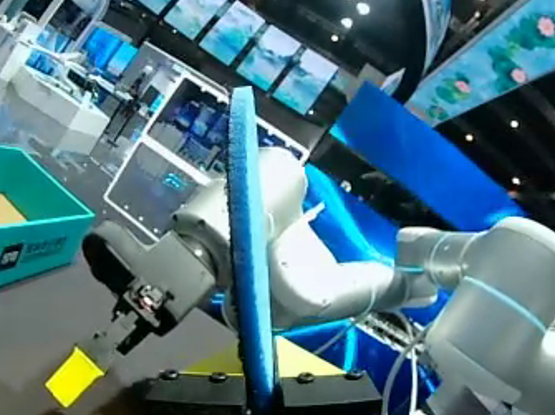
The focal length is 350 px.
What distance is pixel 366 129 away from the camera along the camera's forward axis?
2.222 metres

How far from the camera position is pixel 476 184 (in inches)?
84.36

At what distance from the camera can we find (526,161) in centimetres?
552.8

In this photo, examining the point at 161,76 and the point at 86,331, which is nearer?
the point at 86,331

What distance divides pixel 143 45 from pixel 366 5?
4352 millimetres

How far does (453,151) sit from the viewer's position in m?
2.152

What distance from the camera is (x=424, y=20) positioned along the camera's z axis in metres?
4.159

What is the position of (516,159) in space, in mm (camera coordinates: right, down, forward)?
(4688, -961, 5710)

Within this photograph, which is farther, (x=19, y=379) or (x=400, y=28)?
(x=400, y=28)

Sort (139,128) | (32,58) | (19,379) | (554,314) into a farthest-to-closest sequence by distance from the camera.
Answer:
(139,128)
(32,58)
(19,379)
(554,314)

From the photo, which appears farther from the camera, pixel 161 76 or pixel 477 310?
pixel 161 76

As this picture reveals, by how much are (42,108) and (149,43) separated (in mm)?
2985

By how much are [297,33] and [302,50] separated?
1.249 ft

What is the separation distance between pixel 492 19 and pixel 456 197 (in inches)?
132.92

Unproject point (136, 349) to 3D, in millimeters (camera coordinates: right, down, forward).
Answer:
(-281, 283, 620)

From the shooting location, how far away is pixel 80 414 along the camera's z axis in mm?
381

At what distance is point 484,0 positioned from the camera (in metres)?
3.483

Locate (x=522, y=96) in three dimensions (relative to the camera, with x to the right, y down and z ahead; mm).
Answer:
(3823, -1749, 4305)

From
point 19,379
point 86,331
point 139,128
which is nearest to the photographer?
point 19,379

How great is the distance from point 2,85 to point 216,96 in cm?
398.4

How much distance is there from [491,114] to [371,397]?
6.646 meters

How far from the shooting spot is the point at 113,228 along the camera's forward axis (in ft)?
0.913

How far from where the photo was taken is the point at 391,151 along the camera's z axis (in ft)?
7.246
